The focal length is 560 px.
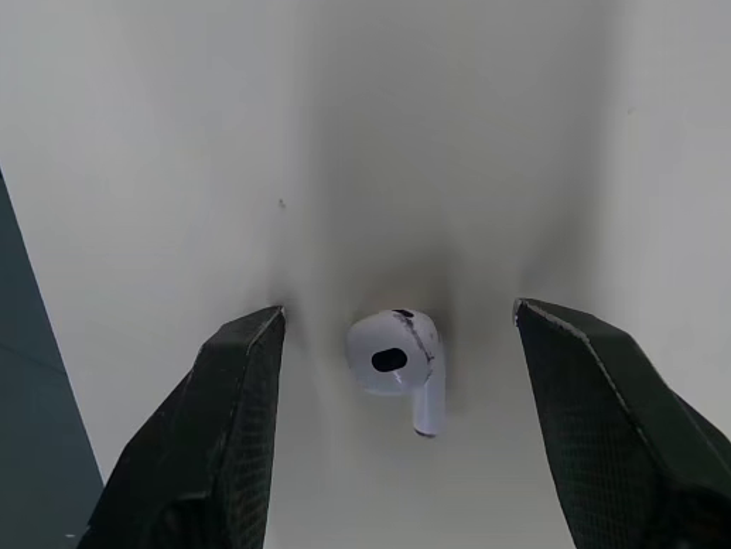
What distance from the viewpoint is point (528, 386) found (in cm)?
10.8

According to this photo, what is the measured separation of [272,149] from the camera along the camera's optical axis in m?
0.093

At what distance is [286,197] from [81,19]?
0.041 meters

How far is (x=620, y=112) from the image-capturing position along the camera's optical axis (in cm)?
9.3

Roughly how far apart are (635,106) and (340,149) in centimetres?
5.0

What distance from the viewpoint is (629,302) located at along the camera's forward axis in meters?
0.105

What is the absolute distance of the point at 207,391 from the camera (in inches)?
2.77

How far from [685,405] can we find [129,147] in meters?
0.087

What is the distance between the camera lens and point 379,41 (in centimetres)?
8.8

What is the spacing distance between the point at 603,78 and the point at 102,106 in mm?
82

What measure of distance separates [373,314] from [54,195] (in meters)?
0.058

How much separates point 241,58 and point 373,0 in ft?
0.075

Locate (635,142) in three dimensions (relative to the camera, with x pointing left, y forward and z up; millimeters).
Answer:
(-46, 95, 23)

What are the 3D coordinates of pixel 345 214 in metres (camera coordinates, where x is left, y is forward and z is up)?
(0.004, 0.097, 0.011)

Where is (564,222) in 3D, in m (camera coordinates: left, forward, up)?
(-0.036, 0.099, 0.009)

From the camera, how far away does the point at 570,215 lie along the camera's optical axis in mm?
99

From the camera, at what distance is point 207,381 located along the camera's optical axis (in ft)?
0.237

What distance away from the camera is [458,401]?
0.357ft
